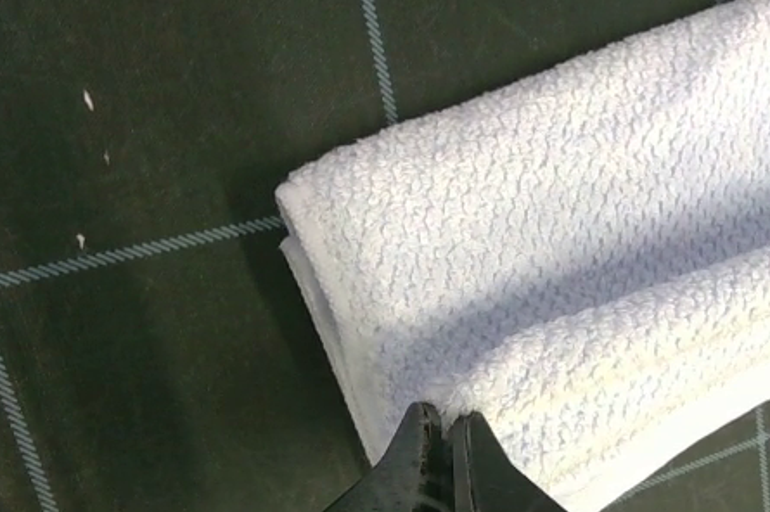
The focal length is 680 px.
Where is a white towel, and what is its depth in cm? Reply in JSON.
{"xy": [604, 255], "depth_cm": 17.8}
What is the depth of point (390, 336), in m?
0.16
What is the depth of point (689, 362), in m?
0.17
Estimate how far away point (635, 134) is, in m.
0.18
